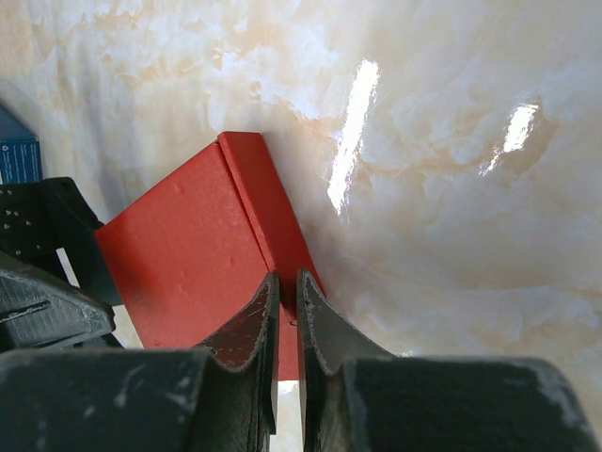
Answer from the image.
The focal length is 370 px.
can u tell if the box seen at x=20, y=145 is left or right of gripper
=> left
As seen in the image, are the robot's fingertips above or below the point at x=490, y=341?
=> above
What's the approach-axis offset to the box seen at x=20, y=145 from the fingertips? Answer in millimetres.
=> 199
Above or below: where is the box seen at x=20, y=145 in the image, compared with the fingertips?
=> above
